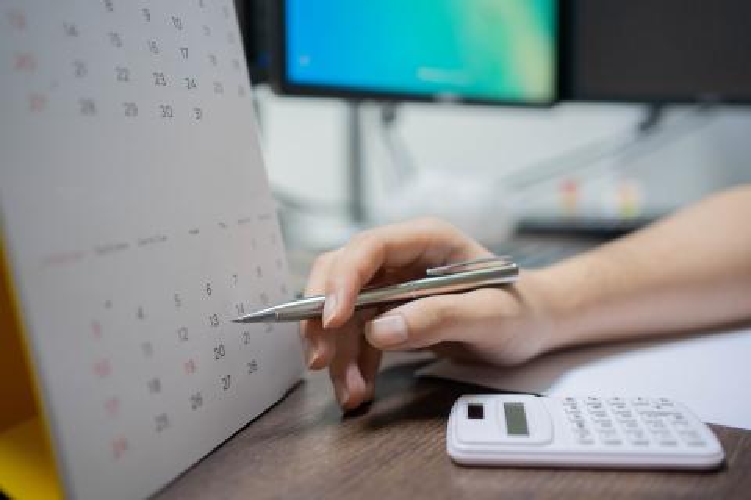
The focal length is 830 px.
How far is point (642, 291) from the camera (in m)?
0.463
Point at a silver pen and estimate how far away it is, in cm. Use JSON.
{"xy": [402, 291], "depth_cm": 37.9}
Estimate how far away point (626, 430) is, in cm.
33.4
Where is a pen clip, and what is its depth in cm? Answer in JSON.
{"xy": [470, 266], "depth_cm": 41.0}
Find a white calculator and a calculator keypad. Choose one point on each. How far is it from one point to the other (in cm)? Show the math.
White calculator: at (578, 432), depth ≈ 33.6 cm
Calculator keypad: at (631, 422), depth ≈ 34.0 cm
Offset across the image ≈ 2.3 cm
Depth offset = 34.0 - 33.6 = 0.4 cm
Straight-line distance = √(offset across the image² + depth offset²) = √(2.3² + 0.4²) = 2.3 cm
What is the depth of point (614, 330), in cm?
45.9
